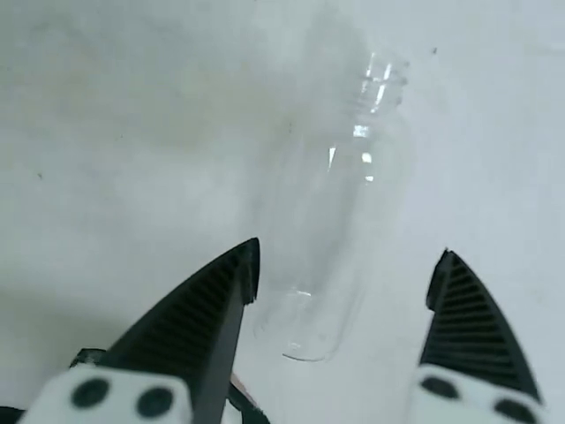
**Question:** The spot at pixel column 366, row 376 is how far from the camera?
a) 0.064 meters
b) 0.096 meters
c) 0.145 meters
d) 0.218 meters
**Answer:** d) 0.218 meters

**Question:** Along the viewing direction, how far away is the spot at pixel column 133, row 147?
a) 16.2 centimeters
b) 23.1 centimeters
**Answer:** a) 16.2 centimeters

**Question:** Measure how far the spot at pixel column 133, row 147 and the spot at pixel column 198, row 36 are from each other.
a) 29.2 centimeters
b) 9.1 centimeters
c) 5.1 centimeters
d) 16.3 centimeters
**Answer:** c) 5.1 centimeters

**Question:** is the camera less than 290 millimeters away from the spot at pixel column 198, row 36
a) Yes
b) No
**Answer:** a) Yes

